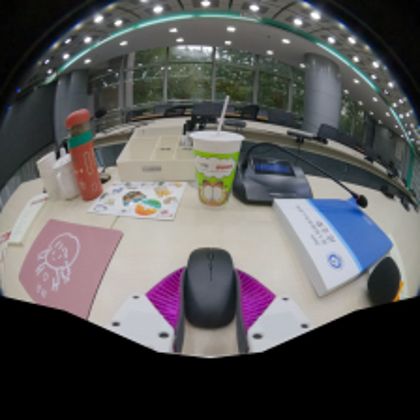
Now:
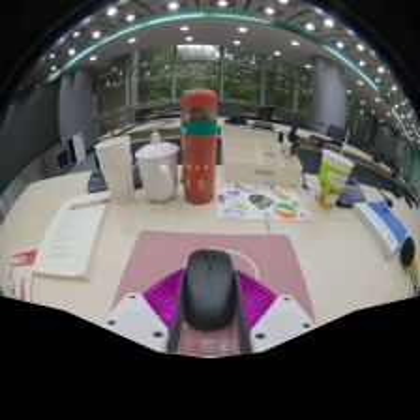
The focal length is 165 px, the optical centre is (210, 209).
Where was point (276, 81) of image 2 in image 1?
[273, 82]
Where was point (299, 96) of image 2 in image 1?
[293, 96]
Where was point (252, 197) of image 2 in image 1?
[128, 194]
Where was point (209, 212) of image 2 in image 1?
[86, 207]
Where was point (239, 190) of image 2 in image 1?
[124, 188]
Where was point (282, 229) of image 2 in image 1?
[125, 225]
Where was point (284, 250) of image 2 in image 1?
[106, 244]
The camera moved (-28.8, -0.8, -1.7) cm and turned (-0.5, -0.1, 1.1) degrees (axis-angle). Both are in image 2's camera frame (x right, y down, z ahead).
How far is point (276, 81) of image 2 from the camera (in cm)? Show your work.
In image 1: (273, 82)
Lens distortion: too large to triangulate
Depth: about 361.0 cm
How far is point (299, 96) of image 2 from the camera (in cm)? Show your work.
In image 1: (293, 96)
Lens distortion: too large to triangulate
Depth: about 384.4 cm
